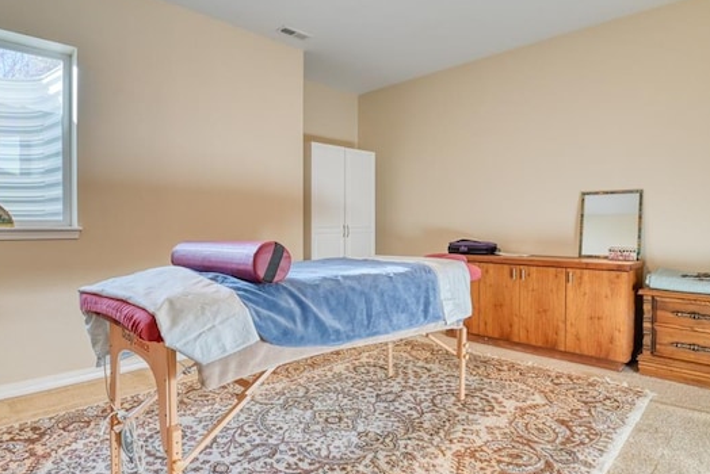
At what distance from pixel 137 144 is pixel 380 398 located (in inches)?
93.2

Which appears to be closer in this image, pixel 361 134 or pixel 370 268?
pixel 370 268

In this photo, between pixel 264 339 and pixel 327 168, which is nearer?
pixel 264 339

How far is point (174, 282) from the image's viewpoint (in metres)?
1.39

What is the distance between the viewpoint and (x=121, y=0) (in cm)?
282

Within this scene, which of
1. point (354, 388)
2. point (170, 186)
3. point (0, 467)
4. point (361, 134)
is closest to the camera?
point (0, 467)

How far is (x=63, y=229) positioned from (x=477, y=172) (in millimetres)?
3456

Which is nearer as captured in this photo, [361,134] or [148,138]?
[148,138]

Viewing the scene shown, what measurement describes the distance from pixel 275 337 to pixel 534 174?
313 centimetres

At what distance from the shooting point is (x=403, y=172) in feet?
15.7

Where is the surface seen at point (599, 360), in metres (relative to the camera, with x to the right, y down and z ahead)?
(1.77, 0.90, 2.97)

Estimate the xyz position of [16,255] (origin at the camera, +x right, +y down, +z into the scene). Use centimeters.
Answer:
(-202, 11, 250)

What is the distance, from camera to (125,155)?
2.87 m

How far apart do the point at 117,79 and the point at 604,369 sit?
396 centimetres

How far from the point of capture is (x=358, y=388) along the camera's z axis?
2.54 meters

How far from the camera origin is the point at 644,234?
10.2ft

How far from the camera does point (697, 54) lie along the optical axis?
285 cm

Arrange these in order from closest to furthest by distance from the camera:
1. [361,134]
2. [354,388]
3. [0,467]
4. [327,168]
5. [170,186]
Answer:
1. [0,467]
2. [354,388]
3. [170,186]
4. [327,168]
5. [361,134]

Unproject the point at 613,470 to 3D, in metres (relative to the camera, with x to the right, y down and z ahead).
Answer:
(1.05, 0.95, 1.67)

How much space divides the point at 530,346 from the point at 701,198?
1.61 m

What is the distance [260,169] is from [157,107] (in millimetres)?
920

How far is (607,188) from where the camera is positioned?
3280mm

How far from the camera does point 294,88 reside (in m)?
3.77
